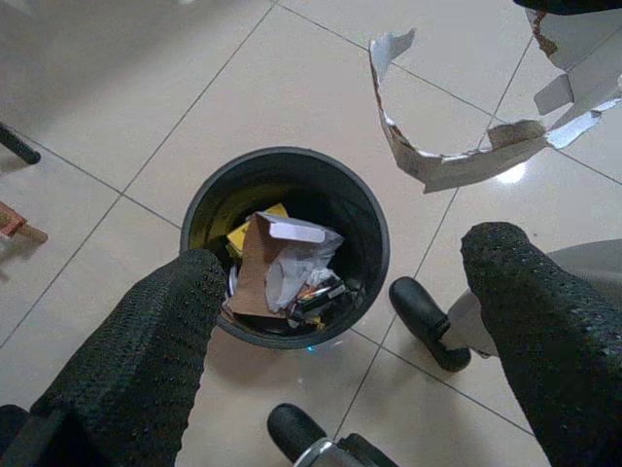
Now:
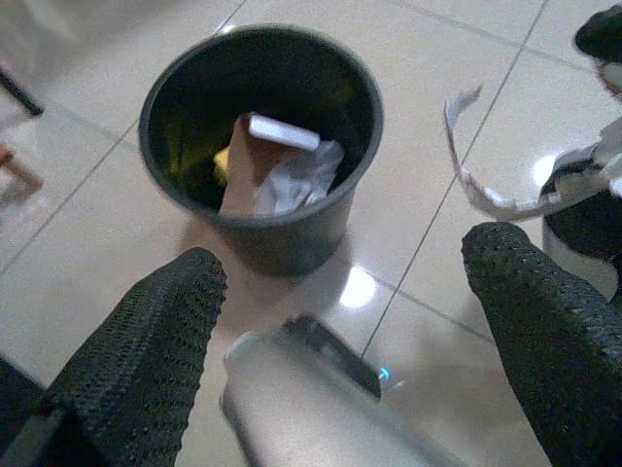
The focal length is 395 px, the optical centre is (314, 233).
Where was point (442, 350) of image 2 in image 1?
[417, 398]
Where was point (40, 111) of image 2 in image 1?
[35, 160]
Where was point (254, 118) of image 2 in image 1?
[273, 222]
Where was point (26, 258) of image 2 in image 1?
[38, 314]
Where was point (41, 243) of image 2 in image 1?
[51, 299]
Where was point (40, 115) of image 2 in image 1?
[37, 163]
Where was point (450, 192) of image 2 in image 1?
[428, 256]
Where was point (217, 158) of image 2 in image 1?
[231, 235]
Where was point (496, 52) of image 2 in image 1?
[471, 119]
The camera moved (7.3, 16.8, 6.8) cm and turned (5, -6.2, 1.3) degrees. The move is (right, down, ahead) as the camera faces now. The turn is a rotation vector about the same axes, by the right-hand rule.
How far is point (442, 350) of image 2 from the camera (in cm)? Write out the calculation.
Match in image 1: (417, 398)
Lens distortion: small
Without the rotation = (417, 398) rotated by (-5, 6.2, -1.3) degrees = (474, 444)
Shift in y = 444 - 350 = 94 px
Pixels from centre = 444 - 233 = 211 px
Depth = (focal length · move down - pixels from centre · move ahead) / shift = (395 · 16.8 - 211 · 6.8) / 94 = (6636 - 1434.8) / 94 = 5201.2 / 94 = 55.3 cm
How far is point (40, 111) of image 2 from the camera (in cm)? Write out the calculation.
Match in image 1: (35, 160)
Lens distortion: small
Without the rotation = (35, 160) rotated by (-5, 6.2, -1.3) degrees = (96, 204)
Shift in y = 204 - 111 = 93 px
Pixels from centre = 204 - 233 = -29 px
Depth = (focal length · move down - pixels from centre · move ahead) / shift = (395 · 16.8 - (-29) · 6.8) / 93 = (6636 - (-197.2)) / 93 = 6833.2 / 93 = 73.5 cm
